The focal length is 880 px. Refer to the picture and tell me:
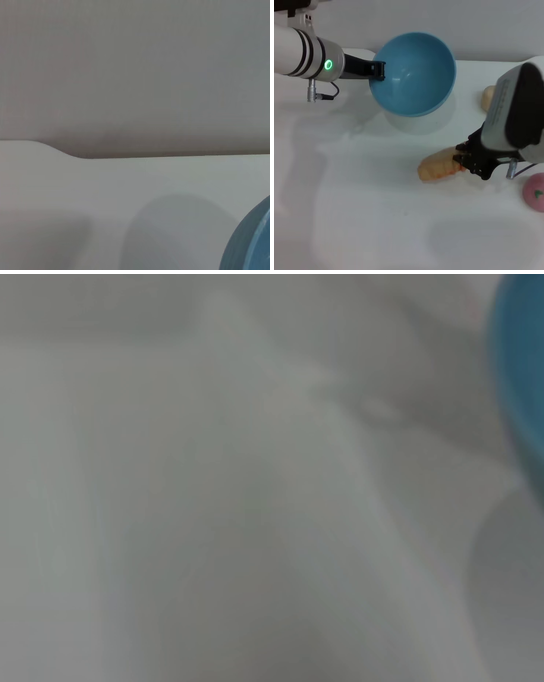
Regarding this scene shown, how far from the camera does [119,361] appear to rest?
0.342m

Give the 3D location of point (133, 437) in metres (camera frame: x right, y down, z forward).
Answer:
(-0.050, -0.015, 0.323)

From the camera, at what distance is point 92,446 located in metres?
0.316

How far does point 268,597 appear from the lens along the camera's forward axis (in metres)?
0.299

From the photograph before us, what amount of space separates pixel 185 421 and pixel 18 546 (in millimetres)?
82

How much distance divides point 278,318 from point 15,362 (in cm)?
11.3

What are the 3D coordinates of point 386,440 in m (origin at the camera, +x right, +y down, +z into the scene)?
(0.045, -0.015, 0.354)

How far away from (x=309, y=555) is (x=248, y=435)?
0.054m

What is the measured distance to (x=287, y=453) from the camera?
33.7 cm

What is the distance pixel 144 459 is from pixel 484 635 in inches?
5.29

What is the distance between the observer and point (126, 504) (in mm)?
306

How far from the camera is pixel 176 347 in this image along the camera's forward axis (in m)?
0.354

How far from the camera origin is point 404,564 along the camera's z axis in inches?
12.65

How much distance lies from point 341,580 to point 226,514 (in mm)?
46

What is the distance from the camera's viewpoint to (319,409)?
0.354m

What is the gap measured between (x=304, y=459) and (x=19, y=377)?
0.111 metres

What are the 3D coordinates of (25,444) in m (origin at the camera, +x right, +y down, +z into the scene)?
(-0.087, -0.012, 0.309)

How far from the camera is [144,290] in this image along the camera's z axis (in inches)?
14.51
